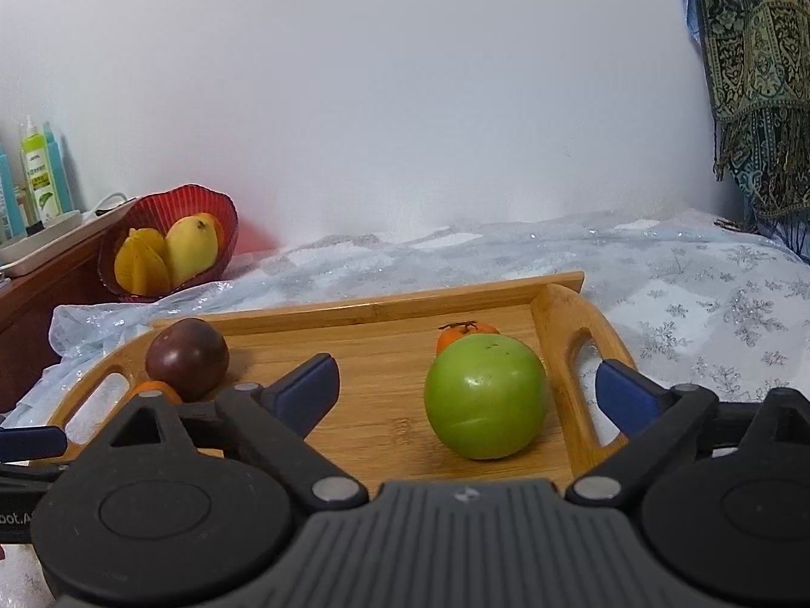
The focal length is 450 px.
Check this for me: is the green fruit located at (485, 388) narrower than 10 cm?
yes
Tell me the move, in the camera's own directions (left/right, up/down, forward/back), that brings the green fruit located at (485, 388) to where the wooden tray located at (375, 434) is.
left by 5.8 cm / down by 4.1 cm / forward by 4.2 cm
